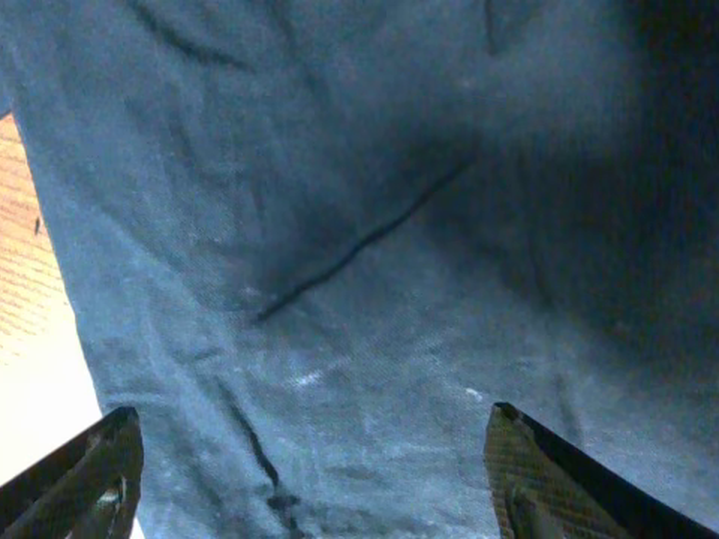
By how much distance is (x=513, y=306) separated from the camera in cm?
14.0

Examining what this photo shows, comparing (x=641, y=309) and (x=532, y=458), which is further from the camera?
(x=641, y=309)

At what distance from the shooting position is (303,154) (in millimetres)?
140

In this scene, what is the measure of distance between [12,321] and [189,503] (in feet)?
0.288

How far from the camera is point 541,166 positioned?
135 millimetres

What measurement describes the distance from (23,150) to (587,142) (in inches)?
6.75

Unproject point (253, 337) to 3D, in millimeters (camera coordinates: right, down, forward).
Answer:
(-33, 21, 148)

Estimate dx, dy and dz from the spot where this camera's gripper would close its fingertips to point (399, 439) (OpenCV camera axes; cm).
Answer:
(2.1, 1.6, 5.3)

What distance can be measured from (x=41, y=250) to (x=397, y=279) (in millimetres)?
118

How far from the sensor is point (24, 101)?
147 millimetres

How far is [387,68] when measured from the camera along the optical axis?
136 millimetres

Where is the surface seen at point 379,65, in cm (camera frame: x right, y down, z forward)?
(0.5, -5.7, 13.6)

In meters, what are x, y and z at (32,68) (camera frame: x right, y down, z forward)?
(-0.105, -0.065, 0.145)

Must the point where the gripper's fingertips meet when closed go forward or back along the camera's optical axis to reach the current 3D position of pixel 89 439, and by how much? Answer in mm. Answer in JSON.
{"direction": "back", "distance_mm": 20}

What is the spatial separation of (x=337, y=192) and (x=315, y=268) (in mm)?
23

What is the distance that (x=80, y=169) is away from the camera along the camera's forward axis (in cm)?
14.8

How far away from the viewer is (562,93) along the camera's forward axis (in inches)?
5.21

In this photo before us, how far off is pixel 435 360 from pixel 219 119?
0.313ft

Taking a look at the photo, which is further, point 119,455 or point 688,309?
point 688,309

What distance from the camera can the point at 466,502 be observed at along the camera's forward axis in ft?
0.484

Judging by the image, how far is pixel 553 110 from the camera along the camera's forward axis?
0.133m

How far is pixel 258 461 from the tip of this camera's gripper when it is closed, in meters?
0.068

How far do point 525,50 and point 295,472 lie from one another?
139 millimetres

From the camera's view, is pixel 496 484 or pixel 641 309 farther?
pixel 641 309

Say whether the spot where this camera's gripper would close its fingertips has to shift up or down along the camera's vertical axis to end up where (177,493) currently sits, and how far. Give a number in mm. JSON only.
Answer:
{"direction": "down", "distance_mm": 41}
